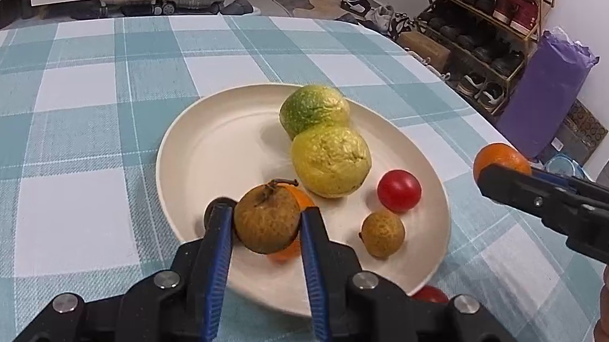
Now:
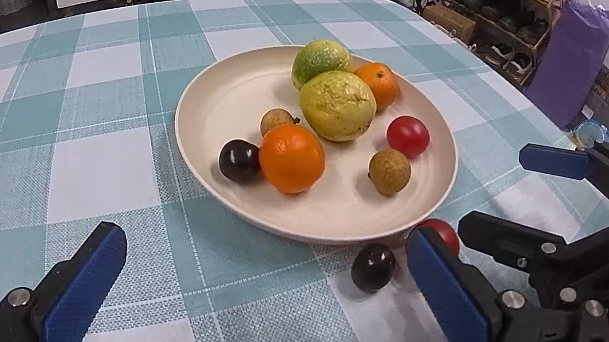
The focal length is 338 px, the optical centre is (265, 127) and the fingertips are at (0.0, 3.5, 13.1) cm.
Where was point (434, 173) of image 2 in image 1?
[426, 232]
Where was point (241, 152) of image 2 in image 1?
[230, 210]
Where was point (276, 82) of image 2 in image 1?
[263, 123]
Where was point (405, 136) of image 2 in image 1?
[396, 191]
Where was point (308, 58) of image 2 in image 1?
[301, 105]
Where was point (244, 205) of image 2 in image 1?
[232, 270]
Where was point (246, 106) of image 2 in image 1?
[230, 149]
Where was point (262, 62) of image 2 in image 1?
[249, 100]
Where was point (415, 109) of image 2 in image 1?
[406, 160]
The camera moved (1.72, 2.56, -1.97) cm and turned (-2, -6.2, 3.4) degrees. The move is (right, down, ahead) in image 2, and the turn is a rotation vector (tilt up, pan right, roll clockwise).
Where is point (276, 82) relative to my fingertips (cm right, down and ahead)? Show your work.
Match in image 1: (263, 123)
Lens distortion: small
Corrected for the turn = (263, 123) rotated by (2, 6.2, -3.4) degrees = (299, 110)
Disparity in y = 110 - 82 = 28 px
Pixels from centre = 110 - 127 = -17 px
Depth = (focal length * move down - pixels from centre * move ahead) / disparity = (338 * 2.56 - (-17) * (-1.97)) / 28 = (865.28 - 33.49) / 28 = 831.79 / 28 = 29.7 cm
Right of the camera = (x - centre x) * depth / focal length = (276 - 265) * 29.7 / 338 = 1.0 cm
Down from the camera = (y - centre y) * depth / focal length = (82 - 127) * 29.7 / 338 = -4.0 cm
From the fingertips = (right, down, depth) - fingertips = (1.0, -4.0, 29.7) - (0.0, 3.5, 13.1) = (1.0, -7.5, 16.6) cm
Would closing now pinch that exact spot? no
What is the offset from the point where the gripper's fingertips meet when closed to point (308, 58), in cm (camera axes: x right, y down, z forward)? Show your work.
Match in image 1: (301, 105)
Lens distortion: small
Corrected for the turn = (301, 105) rotated by (2, 6.2, -3.4) degrees = (337, 89)
Disparity in y = 89 - 58 = 31 px
Pixels from centre = 89 - 127 = -38 px
Depth = (focal length * move down - pixels from centre * move ahead) / disparity = (338 * 2.56 - (-38) * (-1.97)) / 31 = (865.28 - 74.86) / 31 = 790.42 / 31 = 25.5 cm
Right of the camera = (x - centre x) * depth / focal length = (308 - 265) * 25.5 / 338 = 3.2 cm
Down from the camera = (y - centre y) * depth / focal length = (58 - 127) * 25.5 / 338 = -5.2 cm
From the fingertips = (right, down, depth) - fingertips = (3.2, -5.2, 25.5) - (0.0, 3.5, 13.1) = (3.2, -8.7, 12.4) cm
Would closing now pinch that exact spot? no
